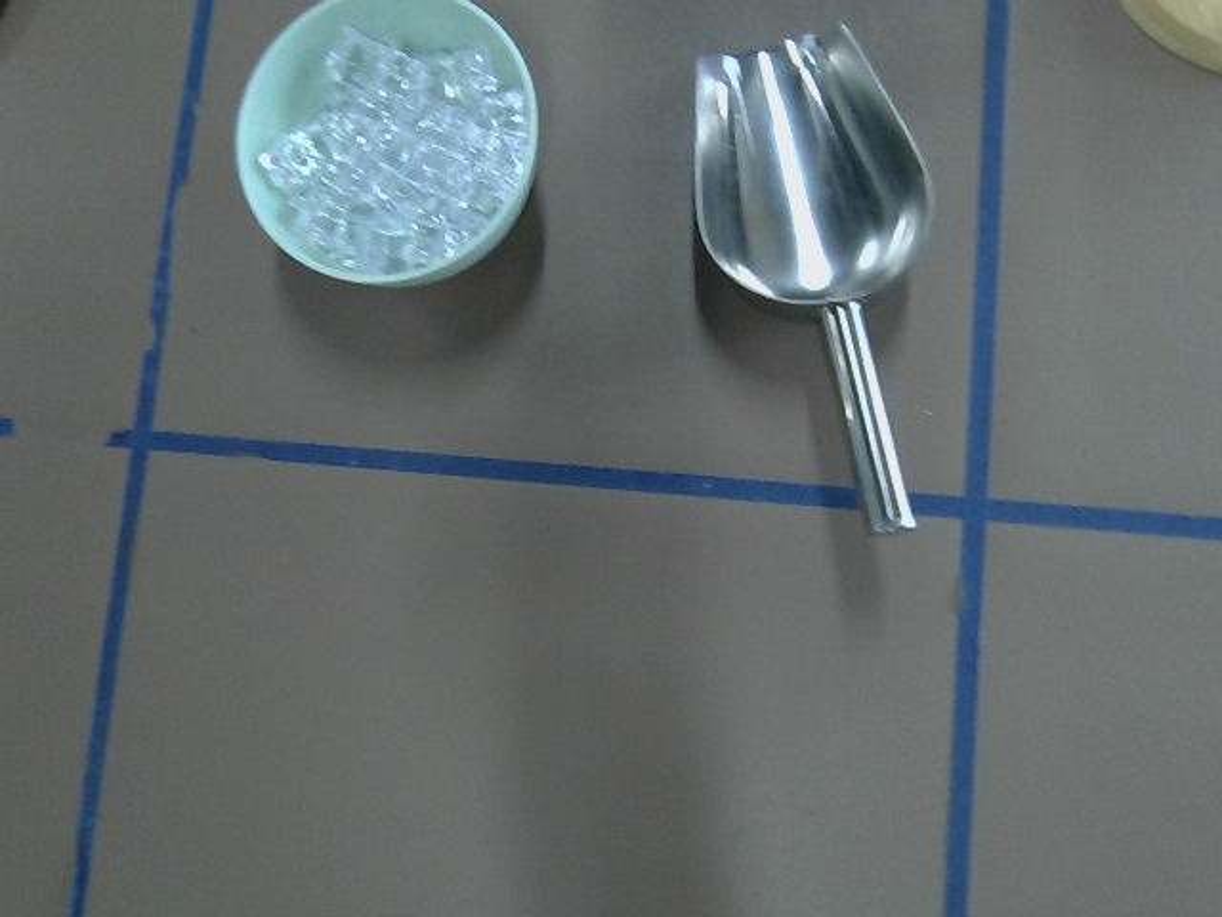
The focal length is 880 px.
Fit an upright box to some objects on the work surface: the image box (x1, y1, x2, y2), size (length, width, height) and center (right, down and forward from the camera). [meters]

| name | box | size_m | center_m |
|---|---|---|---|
| metal scoop | [695, 25, 932, 533] | [0.221, 0.094, 0.057] | [0.091, -0.079, 0.380] |

